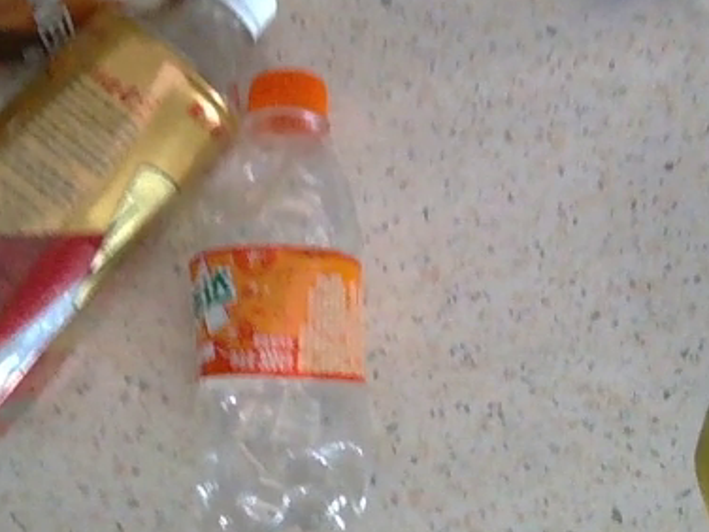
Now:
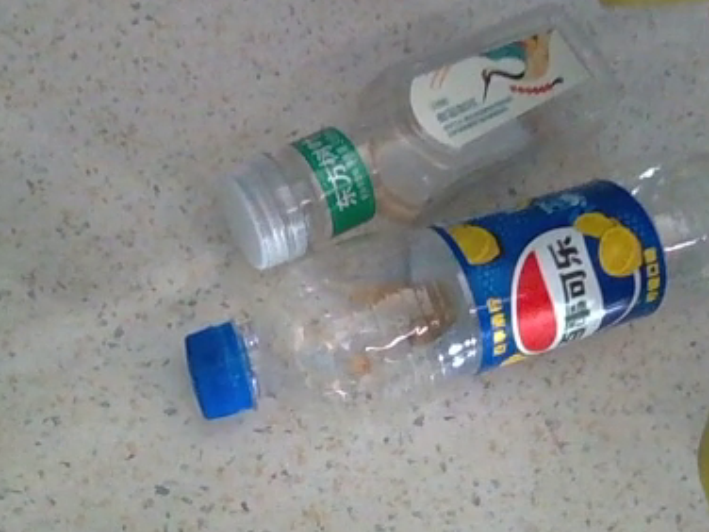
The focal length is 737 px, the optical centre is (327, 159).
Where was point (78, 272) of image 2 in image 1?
out of view
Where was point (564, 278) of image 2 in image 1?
out of view
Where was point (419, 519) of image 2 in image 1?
out of view
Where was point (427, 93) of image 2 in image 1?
out of view
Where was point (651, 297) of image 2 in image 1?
out of view
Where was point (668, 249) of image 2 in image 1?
out of view
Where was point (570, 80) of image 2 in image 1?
out of view
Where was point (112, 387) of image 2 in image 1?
out of view
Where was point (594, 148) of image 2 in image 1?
out of view
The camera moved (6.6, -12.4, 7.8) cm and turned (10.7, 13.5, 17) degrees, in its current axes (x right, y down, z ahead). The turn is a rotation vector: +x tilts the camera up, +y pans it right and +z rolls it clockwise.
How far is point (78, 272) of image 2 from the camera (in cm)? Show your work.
In image 1: out of view, so can't triangulate
Depth ≈ 28.2 cm
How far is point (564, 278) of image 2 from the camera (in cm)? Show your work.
In image 1: out of view, so can't triangulate
Depth ≈ 25.4 cm
